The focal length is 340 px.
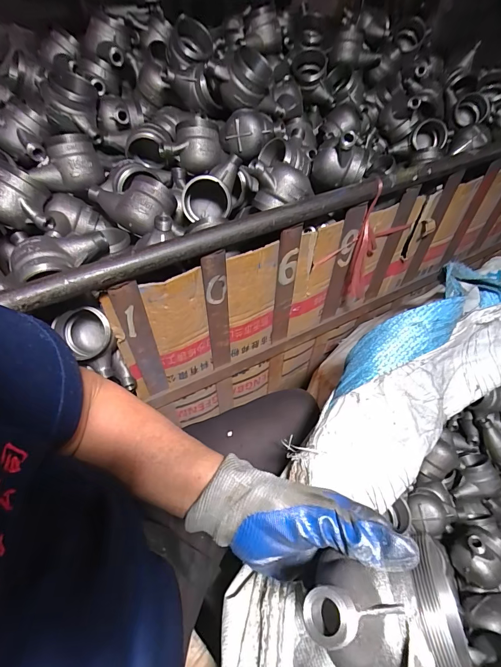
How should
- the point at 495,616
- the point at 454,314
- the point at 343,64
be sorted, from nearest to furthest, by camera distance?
the point at 454,314 → the point at 495,616 → the point at 343,64

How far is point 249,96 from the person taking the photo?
2.029 feet

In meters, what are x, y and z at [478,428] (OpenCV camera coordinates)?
(0.546, 0.228, 0.806)

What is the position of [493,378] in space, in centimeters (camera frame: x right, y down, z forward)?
(48.0, 8.9, 66.5)

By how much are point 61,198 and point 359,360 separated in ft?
1.818

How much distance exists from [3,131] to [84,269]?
338mm

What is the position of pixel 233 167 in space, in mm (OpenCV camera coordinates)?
(-29, -279, 567)

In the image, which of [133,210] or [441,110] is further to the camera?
[441,110]

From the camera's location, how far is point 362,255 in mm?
647

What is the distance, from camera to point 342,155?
0.550 metres

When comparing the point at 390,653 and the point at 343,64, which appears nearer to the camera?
the point at 390,653

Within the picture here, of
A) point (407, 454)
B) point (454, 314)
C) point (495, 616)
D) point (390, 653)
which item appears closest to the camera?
point (390, 653)

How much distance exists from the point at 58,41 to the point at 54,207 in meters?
0.381

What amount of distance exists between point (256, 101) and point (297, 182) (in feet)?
0.746

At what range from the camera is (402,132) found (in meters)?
0.793

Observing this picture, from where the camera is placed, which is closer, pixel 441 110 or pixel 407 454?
pixel 407 454

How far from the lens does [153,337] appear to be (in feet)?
1.837

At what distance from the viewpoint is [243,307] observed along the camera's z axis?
62.9cm

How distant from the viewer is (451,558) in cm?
63.6

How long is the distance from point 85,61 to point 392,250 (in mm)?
712

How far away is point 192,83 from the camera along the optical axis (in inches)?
24.70

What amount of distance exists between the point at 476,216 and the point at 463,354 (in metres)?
0.382

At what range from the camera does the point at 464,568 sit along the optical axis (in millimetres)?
607
